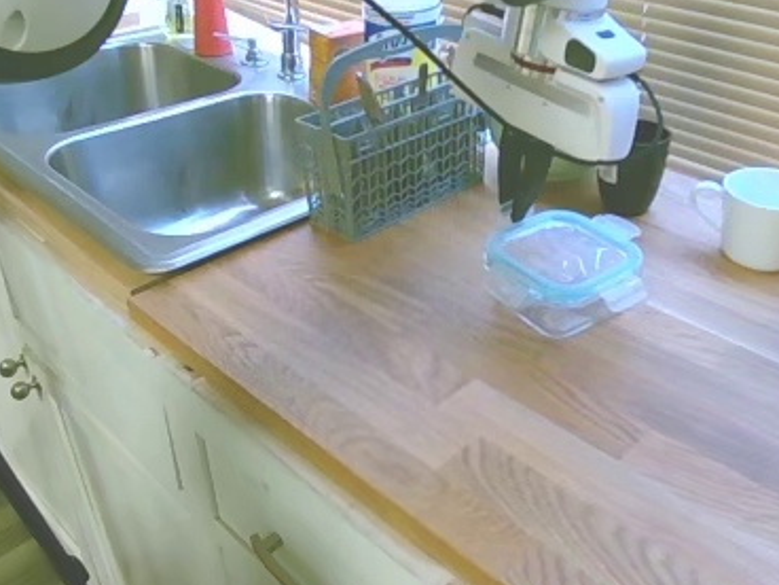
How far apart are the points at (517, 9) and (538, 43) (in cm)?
3.5
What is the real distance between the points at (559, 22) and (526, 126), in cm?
12.0
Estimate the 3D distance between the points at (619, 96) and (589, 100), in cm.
2.9
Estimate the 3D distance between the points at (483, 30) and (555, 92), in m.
0.100
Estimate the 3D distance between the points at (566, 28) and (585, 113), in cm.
7.5
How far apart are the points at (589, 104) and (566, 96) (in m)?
0.026
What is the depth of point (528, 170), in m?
0.791
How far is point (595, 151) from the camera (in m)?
0.715
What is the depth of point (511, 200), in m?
0.819
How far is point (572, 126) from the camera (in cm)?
72.7
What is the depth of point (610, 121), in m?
0.692
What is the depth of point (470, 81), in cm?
80.5
